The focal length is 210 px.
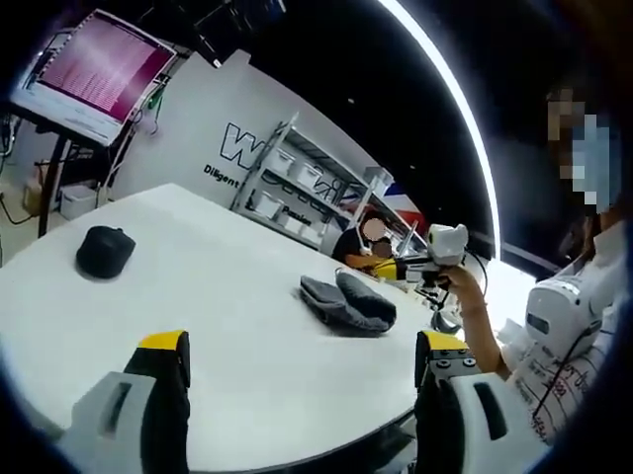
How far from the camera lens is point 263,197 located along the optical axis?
2.595 meters

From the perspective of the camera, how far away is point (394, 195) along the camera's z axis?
447.8 cm

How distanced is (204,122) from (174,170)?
28.07 inches

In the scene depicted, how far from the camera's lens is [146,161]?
1.850 m

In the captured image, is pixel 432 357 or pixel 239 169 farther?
pixel 239 169

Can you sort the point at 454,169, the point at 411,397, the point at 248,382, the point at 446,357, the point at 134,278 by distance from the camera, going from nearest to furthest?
the point at 446,357 < the point at 248,382 < the point at 134,278 < the point at 411,397 < the point at 454,169

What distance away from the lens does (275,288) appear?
16.00 inches

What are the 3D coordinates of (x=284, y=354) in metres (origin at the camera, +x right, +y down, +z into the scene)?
(-0.031, 0.135, 0.217)

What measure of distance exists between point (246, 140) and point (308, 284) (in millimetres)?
2626

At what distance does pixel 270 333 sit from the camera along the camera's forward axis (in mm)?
246

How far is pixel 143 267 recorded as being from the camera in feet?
0.668

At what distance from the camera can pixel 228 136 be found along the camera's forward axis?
2.343 metres

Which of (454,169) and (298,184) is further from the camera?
(454,169)

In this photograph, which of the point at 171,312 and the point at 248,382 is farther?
the point at 171,312

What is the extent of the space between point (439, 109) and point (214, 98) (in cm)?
302.4

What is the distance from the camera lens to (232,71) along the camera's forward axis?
2038mm

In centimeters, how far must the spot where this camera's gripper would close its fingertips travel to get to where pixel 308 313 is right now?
26.1

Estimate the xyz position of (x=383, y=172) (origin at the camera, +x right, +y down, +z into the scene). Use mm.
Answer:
(1263, -1157, 3340)

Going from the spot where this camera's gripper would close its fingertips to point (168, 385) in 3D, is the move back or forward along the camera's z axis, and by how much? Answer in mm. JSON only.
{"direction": "back", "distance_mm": 74}

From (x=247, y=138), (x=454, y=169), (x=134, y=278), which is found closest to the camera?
(x=134, y=278)

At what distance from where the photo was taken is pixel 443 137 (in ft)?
8.121

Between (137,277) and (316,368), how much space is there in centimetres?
23.9

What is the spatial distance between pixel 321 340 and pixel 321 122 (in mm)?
3450

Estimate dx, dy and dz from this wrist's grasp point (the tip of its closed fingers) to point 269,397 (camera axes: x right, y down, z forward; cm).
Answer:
(-3.3, 8.7, 1.6)

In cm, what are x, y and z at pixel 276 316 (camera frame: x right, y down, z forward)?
(-5.2, 11.9, 30.1)

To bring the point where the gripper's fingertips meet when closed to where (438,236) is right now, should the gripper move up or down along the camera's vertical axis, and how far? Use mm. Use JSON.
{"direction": "up", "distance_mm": 55}

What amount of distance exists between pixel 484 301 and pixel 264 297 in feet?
1.438
